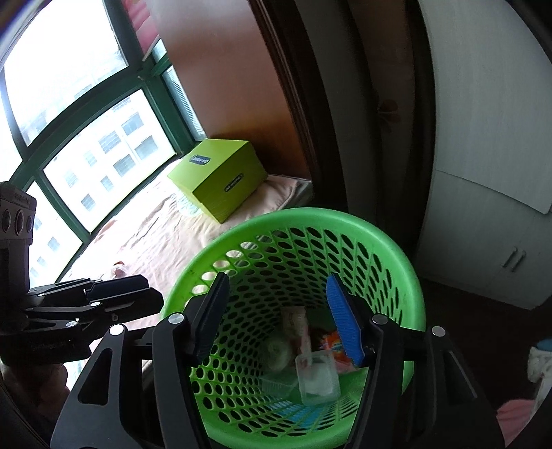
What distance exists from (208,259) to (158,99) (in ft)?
2.75

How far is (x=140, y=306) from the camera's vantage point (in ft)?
0.38

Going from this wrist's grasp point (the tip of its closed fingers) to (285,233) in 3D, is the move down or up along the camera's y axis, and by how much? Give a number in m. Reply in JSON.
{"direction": "up", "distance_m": 0.023}

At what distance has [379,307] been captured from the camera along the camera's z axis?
225 millimetres

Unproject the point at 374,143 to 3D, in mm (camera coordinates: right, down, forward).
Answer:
(293, -241, 562)

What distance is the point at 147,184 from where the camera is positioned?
30.97 inches

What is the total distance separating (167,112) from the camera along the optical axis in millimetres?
752

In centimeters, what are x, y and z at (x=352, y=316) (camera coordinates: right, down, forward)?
(3.1, 3.8, 7.8)

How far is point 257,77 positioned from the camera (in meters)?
0.28

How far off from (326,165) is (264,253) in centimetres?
20.7

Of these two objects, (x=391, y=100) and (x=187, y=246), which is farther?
(x=391, y=100)

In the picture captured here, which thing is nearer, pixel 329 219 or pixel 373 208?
pixel 329 219

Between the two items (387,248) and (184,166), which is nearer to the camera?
(387,248)

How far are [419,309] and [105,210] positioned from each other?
1047 millimetres

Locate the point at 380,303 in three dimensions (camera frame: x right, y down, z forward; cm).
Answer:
(12.2, 9.4, 21.8)

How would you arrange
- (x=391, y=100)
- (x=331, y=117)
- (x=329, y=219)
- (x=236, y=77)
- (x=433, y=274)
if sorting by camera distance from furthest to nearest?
(x=433, y=274)
(x=391, y=100)
(x=331, y=117)
(x=236, y=77)
(x=329, y=219)

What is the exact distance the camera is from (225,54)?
26.8cm

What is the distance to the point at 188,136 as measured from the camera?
0.87 m

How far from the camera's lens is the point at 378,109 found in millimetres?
467

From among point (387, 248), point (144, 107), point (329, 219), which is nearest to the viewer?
point (387, 248)

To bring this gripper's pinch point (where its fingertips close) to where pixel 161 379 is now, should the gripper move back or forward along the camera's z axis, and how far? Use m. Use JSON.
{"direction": "back", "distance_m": 0.085}

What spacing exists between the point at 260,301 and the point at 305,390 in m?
0.18

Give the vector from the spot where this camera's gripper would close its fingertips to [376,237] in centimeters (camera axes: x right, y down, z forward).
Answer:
(9.9, -2.3, 6.8)

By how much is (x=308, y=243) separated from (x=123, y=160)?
0.89 meters

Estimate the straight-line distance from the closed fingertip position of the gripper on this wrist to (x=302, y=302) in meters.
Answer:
0.27

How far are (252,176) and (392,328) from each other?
0.37 metres

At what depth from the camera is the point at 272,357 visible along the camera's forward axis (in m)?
0.32
